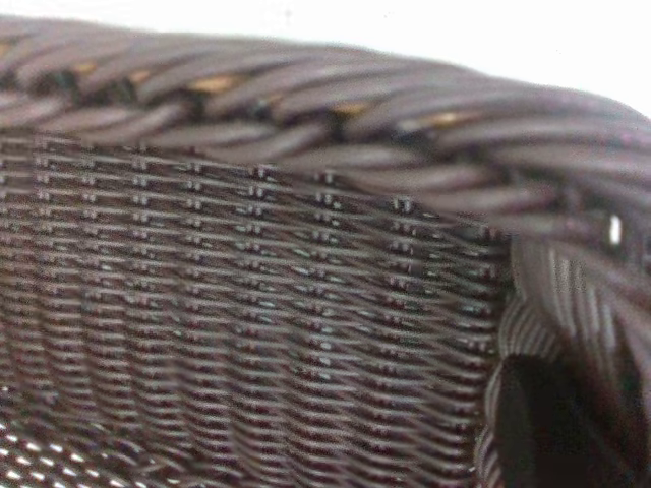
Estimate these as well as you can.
lens-to-spot at (521,388) distance: 110 mm
the spot at (626,93) depth estimate: 157 mm
distance camera to the spot at (647,68): 154 mm
